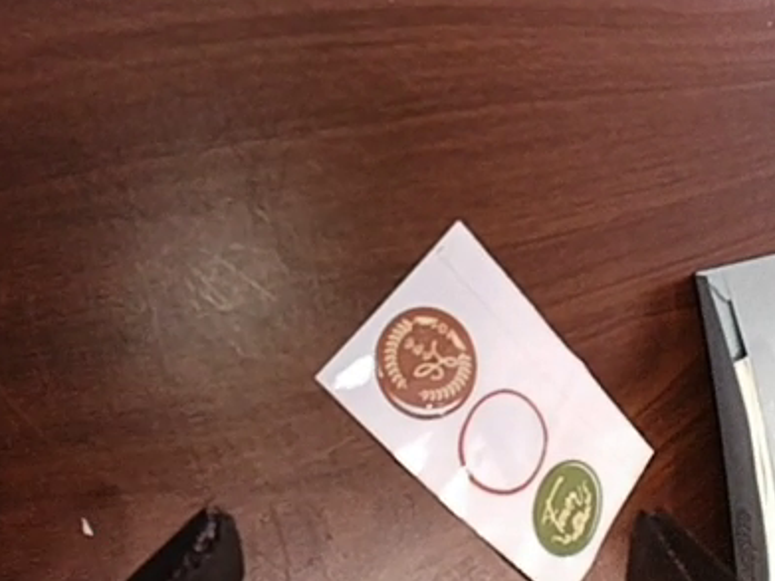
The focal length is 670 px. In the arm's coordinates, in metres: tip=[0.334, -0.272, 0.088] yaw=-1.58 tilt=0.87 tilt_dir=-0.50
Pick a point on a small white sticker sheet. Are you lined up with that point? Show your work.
Small white sticker sheet: at (456, 373)
Spot straight below the gripper: (282, 486)
Error right in the picture ≈ 0.053 m
Error up in the picture ≈ 0.032 m
Picture right, in the arm's axes = (cos(yaw), sin(yaw)) = (cos(-1.58), sin(-1.58)) = (-0.009, -1.000)
Picture up, in the arm's axes = (-sin(yaw), cos(yaw)) = (1.000, -0.009)
Move = error right × picture right + error up × picture up = 0.053 × (-0.009, -1.000) + 0.032 × (1.000, -0.009) = (0.032, -0.053) m
New position = tip + move = (0.334, -0.272) + (0.032, -0.053) = (0.366, -0.325) m
Length of the move = √(0.032² + (-0.053)²) = 0.062 m
Lined up (within 0.02 m)? 0.062 ≥ 0.02, so no
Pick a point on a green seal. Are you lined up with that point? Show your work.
Green seal: at (571, 496)
Spot straight below the gripper: (282, 486)
Error right in the picture ≈ 0.098 m
Error up in the picture ≈ -0.009 m
Picture right, in the arm's axes = (cos(yaw), sin(yaw)) = (cos(-1.58), sin(-1.58)) = (-0.009, -1.000)
Picture up, in the arm's axes = (-sin(yaw), cos(yaw)) = (1.000, -0.009)
Move = error right × picture right + error up × picture up = 0.098 × (-0.009, -1.000) + (-0.009) × (1.000, -0.009) = (-0.010, -0.098) m
New position = tip + move = (0.334, -0.272) + (-0.010, -0.098) = (0.324, -0.370) m
Length of the move = √((-0.010)² + (-0.098)²) = 0.099 m
Lined up (within 0.02 m)? 0.099 ≥ 0.02, so no
